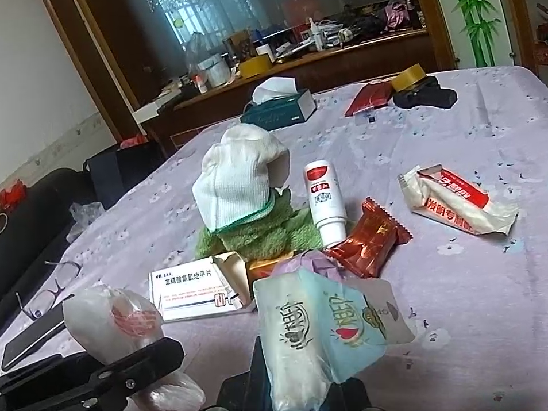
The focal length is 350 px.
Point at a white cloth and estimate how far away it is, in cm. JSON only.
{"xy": [240, 170], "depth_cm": 25.8}
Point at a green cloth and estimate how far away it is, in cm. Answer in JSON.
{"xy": [288, 230], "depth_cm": 30.2}
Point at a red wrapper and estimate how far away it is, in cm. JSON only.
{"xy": [378, 233], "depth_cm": 27.5}
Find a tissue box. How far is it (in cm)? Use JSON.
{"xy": [282, 111], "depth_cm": 68.3}
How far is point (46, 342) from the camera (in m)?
0.409
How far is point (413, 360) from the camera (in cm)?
20.7
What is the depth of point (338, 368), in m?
0.096
